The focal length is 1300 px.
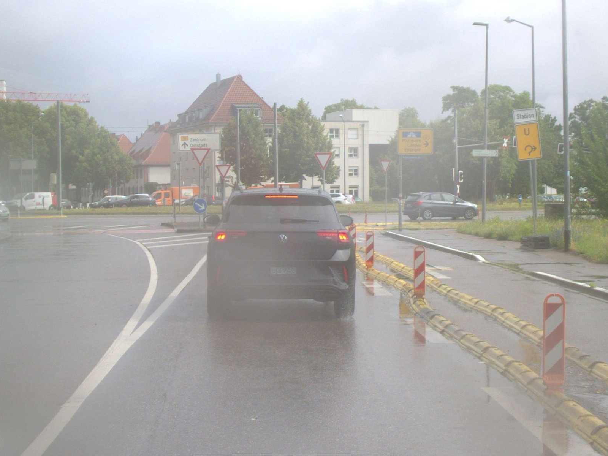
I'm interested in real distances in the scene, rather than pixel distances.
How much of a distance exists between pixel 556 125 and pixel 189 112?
84.4ft

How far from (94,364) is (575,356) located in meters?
4.52

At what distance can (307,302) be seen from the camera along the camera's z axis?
14825 millimetres

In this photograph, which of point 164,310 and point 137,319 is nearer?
point 137,319

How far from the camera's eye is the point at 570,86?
32.5m

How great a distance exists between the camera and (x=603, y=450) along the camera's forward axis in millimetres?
7839

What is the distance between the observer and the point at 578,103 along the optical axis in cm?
3084

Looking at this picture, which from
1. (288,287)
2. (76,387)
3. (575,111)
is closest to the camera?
(76,387)

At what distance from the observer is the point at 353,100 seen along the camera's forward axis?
52086 mm

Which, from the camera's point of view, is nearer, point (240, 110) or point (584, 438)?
point (584, 438)

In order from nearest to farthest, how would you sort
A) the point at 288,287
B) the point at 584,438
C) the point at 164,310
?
1. the point at 584,438
2. the point at 288,287
3. the point at 164,310

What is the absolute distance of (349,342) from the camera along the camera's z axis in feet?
47.9

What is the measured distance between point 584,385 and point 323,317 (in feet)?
18.9

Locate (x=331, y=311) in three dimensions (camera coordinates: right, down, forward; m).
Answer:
(0.31, 0.93, 14.60)

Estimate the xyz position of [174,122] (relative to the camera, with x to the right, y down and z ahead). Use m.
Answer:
(-5.53, -4.48, 55.49)

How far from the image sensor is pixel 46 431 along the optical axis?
8.39m

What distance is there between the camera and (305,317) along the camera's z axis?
48.6 feet

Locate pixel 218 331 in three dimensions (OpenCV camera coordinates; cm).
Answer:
(-95, 115, 1459)

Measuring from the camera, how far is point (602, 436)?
8.00 meters

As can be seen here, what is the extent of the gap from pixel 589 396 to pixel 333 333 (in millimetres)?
5465

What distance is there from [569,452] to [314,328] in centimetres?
551

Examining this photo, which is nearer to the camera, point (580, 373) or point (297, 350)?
point (580, 373)

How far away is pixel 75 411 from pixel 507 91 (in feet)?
81.8
